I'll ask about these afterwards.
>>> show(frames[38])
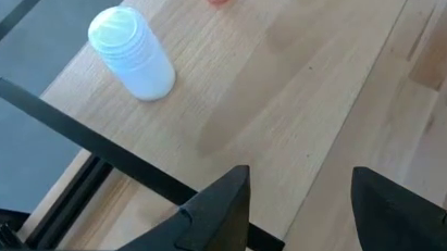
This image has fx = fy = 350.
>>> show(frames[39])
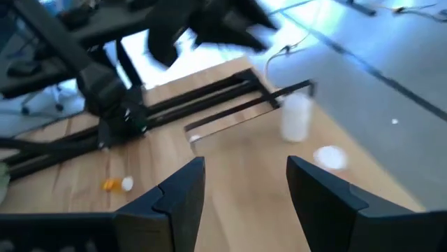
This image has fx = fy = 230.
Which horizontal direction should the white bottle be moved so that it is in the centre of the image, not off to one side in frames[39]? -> left
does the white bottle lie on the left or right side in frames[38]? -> left
